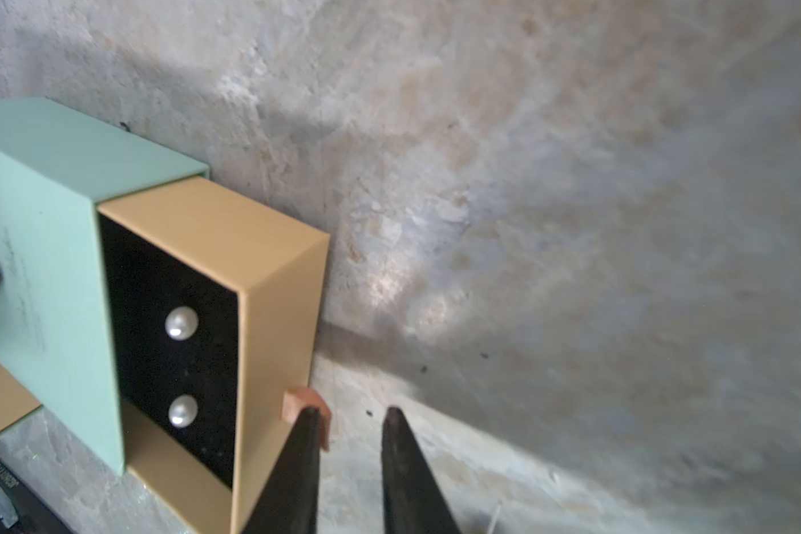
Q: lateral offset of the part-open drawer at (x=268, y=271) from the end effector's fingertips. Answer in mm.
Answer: left by 19 mm
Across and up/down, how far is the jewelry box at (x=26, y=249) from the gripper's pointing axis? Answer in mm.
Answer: left by 97 mm and up by 29 mm
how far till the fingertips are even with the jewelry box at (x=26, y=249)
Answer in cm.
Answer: 3.2 cm
